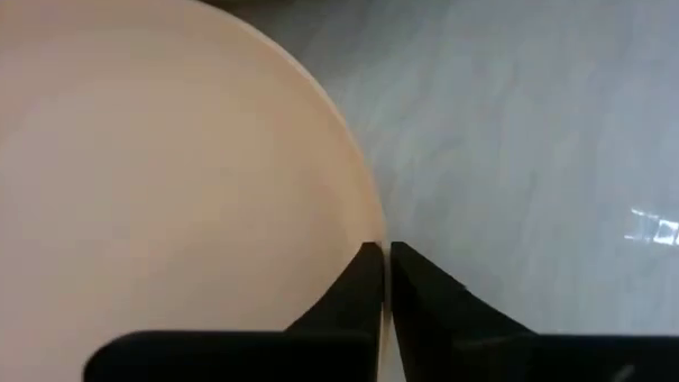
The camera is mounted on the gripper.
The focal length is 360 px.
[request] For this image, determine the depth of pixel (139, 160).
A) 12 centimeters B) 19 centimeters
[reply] A
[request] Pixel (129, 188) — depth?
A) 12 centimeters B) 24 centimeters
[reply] A
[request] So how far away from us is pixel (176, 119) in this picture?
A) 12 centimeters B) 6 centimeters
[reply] A
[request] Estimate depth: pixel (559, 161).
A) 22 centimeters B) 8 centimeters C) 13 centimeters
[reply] C
